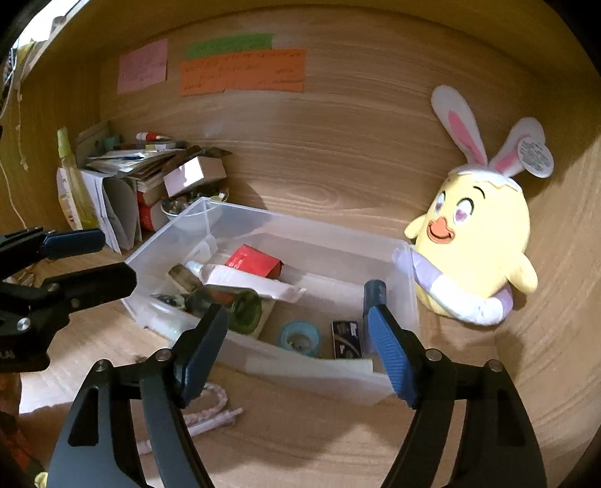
Q1. Which would the camera see as farther away: point column 493, row 231 or point column 213, row 424?
A1. Point column 493, row 231

Q2. Report the depth value at point column 195, row 159. A rough figure will do.
A2. About 284 mm

Q3. Measure point column 195, row 159 to point column 493, row 231, straight line. A rough figure will do.
A3. About 362 mm

Q4. how far apart point column 284, row 208 and point column 333, row 176
A rough figure will do.
A4. About 96 mm

Q5. Point column 284, row 208 is further than point column 125, row 355 by how much? A rough figure will do.
A5. About 202 mm

